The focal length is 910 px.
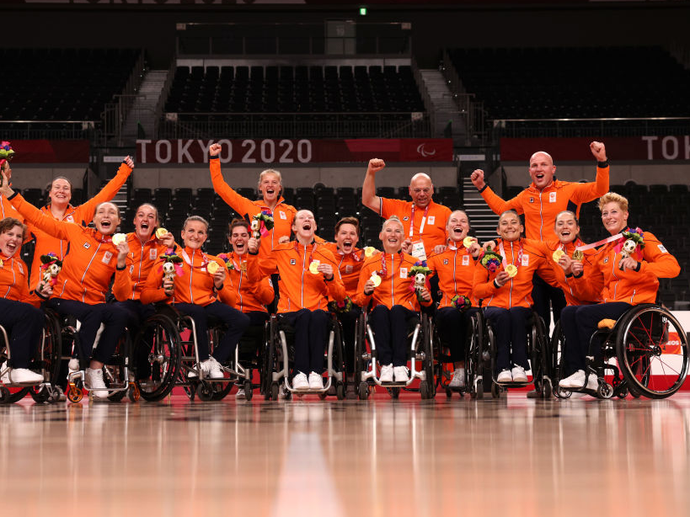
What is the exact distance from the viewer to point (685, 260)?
43.1 ft

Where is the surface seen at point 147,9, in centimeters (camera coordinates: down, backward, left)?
(-577, -2099, 459)

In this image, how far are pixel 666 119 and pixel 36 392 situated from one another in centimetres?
1352

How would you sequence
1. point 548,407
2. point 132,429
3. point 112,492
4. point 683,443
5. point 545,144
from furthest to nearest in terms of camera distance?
point 545,144
point 548,407
point 132,429
point 683,443
point 112,492

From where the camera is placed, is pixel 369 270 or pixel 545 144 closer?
pixel 369 270

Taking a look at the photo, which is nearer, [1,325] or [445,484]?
[445,484]

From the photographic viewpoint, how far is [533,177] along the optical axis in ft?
23.0

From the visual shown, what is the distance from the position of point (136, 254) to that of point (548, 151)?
1119cm

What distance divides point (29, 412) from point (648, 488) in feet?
12.5

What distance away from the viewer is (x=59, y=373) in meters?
5.97

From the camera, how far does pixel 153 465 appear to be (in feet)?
7.87

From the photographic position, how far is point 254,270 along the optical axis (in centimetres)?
655

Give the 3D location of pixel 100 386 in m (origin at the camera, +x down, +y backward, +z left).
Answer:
(0.82, -5.83, 1.57)

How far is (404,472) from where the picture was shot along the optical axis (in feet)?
7.29

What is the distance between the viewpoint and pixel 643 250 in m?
6.12

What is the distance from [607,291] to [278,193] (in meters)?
2.55

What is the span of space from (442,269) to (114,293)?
7.82 ft

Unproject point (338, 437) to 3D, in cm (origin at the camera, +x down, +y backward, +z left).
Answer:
(63, -320, 2)

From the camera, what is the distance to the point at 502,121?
16.5 metres

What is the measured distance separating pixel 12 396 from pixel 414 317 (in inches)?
108

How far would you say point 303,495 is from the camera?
1861mm

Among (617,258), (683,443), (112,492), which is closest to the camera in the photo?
(112,492)

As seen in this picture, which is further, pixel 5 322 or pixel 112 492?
pixel 5 322
